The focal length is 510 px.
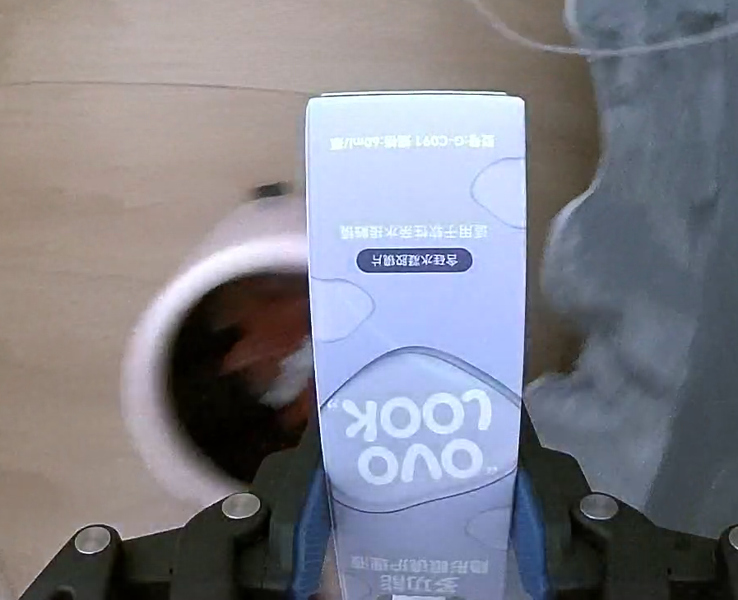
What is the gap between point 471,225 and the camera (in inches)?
3.20

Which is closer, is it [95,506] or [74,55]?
[74,55]

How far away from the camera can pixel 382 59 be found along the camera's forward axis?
43.2 centimetres

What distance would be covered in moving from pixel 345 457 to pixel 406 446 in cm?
1.2

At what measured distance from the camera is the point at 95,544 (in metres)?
0.068

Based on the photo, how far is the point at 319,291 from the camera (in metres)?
0.087

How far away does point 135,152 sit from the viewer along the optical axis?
1.329ft

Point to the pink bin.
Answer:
(150,365)

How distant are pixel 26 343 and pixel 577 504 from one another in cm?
49.0

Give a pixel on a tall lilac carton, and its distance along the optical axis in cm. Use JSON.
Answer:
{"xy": [417, 331], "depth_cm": 8.5}

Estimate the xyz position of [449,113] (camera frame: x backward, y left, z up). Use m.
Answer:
(-0.079, -0.013, 0.031)

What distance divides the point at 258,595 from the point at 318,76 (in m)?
0.435

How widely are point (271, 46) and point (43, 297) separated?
31.3 centimetres

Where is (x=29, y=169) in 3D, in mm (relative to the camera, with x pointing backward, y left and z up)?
(-386, 322, 117)

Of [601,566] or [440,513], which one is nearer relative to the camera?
[601,566]

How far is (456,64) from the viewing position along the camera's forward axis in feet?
1.449

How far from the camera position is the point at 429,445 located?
3.43 inches

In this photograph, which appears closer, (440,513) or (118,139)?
(440,513)

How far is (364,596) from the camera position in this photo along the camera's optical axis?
0.323ft
